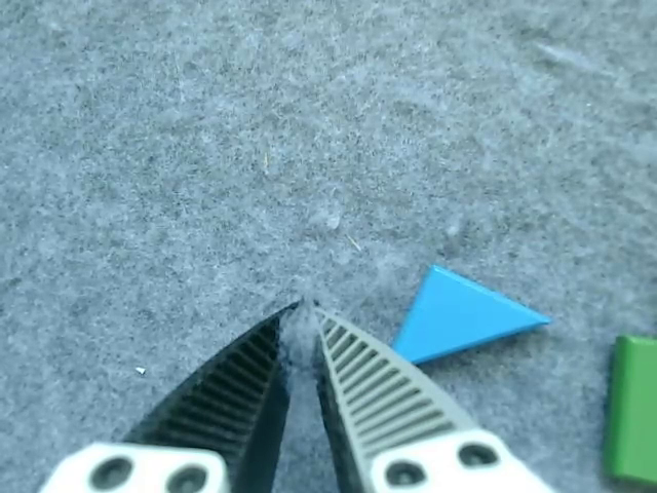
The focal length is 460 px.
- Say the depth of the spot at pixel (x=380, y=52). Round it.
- ~6 inches.
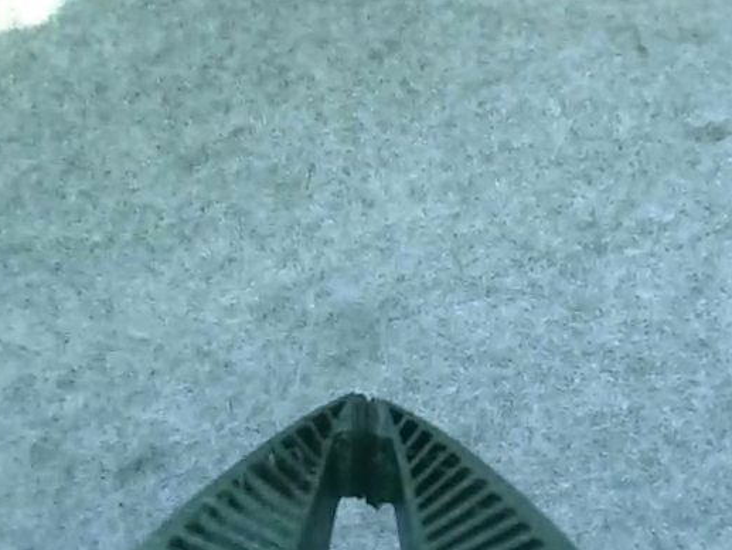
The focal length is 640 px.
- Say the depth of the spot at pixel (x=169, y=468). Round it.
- ~8 inches.
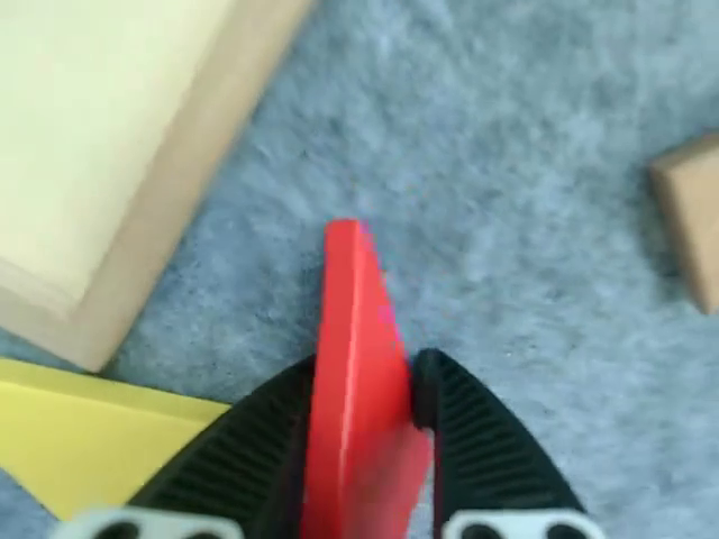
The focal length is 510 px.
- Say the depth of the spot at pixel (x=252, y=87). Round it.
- ~3 inches.
